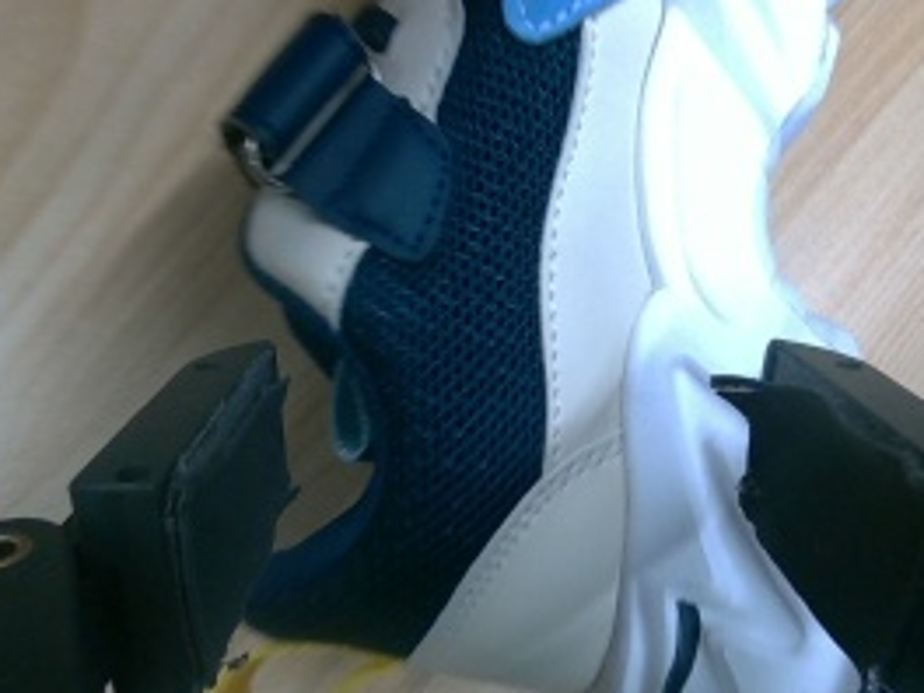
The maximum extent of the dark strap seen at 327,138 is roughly 3.3cm.
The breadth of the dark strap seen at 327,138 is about 2.1cm.
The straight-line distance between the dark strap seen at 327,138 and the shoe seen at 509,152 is 2.7cm.
